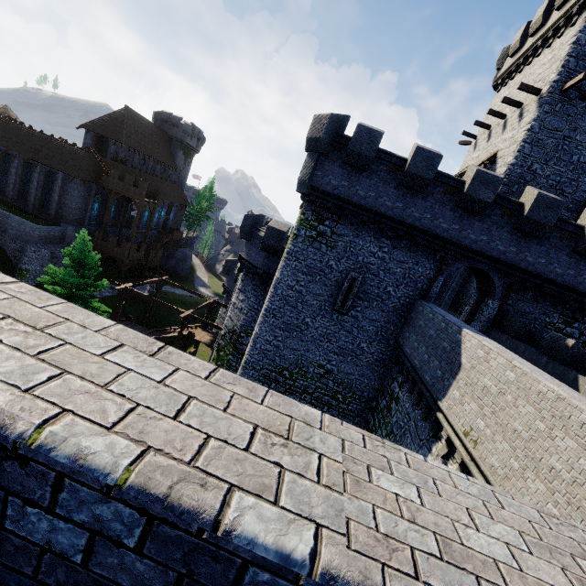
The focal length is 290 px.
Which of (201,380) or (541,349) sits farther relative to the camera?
(541,349)

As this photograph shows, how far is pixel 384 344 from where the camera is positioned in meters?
16.8

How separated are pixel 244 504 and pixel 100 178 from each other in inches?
1840

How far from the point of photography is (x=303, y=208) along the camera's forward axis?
53.2 ft

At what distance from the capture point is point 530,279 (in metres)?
14.9

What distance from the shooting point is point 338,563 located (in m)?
1.06

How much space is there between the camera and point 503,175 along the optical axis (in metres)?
18.8

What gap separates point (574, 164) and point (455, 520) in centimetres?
2505

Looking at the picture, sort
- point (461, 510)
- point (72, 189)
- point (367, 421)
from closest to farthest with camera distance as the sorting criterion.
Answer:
point (461, 510) < point (367, 421) < point (72, 189)

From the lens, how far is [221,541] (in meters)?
1.05

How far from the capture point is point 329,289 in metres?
16.6

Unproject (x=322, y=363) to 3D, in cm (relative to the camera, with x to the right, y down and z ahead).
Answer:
(177, 417, 1744)

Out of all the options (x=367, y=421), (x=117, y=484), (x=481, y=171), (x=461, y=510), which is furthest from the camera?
(x=367, y=421)

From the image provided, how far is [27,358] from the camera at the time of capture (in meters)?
1.42

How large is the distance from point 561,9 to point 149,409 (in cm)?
3138

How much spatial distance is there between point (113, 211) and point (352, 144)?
40554mm

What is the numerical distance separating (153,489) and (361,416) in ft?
60.8

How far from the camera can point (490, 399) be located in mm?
7738

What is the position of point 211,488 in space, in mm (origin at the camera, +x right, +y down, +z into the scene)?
(-321, 767, 1149)

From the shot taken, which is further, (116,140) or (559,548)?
(116,140)

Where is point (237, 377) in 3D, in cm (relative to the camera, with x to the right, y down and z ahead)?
(-37, 56, 195)

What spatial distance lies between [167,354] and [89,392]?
0.55 m

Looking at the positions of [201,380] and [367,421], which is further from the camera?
[367,421]
